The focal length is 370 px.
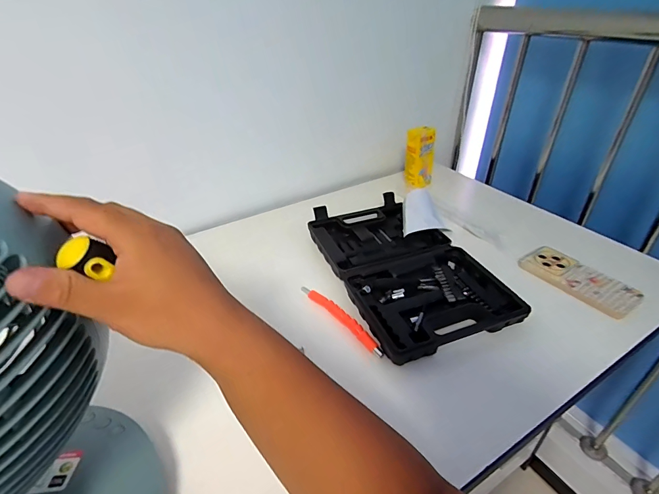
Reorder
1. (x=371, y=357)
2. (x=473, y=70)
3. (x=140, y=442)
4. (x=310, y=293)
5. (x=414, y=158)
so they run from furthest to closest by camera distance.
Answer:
1. (x=473, y=70)
2. (x=414, y=158)
3. (x=310, y=293)
4. (x=371, y=357)
5. (x=140, y=442)

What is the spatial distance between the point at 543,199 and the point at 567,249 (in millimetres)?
233

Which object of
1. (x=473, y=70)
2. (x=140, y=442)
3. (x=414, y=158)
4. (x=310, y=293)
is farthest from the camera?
(x=473, y=70)

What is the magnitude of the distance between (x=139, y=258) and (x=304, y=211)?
509mm

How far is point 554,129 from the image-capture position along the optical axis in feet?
2.713

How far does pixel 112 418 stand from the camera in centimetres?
37.6

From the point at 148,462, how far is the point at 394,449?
23.9cm

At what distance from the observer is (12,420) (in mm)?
185

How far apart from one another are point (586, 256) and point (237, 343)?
0.777 m

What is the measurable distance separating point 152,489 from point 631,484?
3.764 feet

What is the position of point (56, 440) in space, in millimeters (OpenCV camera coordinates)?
(-169, 119, 227)

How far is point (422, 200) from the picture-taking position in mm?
710

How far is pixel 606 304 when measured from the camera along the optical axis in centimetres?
52.4

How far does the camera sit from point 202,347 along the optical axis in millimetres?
211

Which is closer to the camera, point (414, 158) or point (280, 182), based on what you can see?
point (414, 158)

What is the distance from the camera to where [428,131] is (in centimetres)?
81.4

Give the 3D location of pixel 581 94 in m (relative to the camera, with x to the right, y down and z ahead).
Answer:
(0.502, -0.304, 0.734)

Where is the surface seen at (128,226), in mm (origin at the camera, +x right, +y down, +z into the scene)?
(-115, -12, 210)

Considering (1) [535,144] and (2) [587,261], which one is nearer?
(2) [587,261]

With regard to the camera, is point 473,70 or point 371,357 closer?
point 371,357

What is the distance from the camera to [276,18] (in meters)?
0.997

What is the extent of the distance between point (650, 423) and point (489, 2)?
1105 millimetres

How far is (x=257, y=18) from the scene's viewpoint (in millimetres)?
1009
